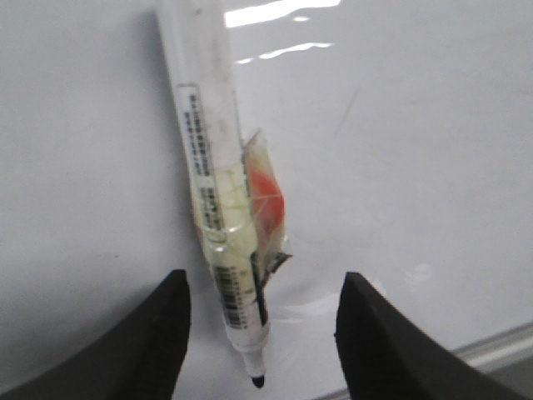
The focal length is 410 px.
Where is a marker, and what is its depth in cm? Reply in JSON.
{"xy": [191, 24], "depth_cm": 10.4}
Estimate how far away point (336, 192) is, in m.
0.151
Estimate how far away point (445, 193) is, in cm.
16.3
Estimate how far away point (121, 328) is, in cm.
8.1
